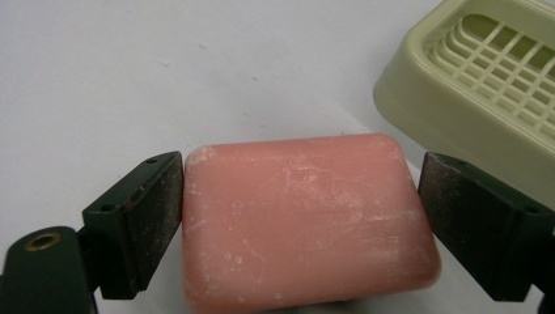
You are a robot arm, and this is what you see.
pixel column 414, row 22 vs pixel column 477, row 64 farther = pixel column 414, row 22
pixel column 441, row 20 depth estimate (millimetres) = 127
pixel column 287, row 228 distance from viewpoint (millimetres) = 74
